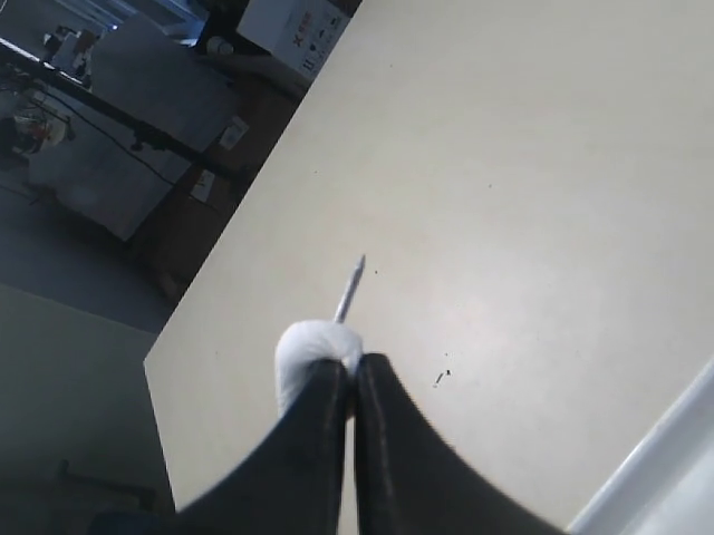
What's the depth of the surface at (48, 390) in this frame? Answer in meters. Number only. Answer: 1.495
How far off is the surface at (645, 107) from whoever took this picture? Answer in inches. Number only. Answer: 14.3
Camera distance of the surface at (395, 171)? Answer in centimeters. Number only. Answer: 56.0
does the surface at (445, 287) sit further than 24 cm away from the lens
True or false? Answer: true
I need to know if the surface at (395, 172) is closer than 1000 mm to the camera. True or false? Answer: true
